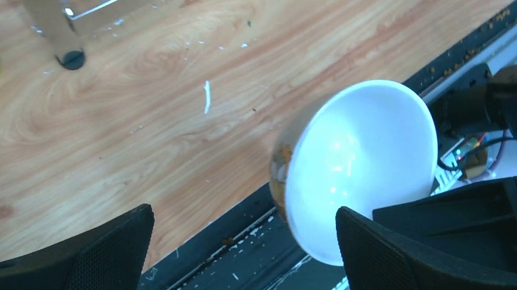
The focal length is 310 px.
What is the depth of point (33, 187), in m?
0.263
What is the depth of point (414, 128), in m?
0.195
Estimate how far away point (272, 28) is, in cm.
34.0
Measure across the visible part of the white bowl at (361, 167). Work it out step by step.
Actual size ≈ 10.8 cm
Edge pixels: (285, 219), (425, 105)
Size in the image = sqrt((425 - 285)^2 + (219 - 105)^2) = 181 px
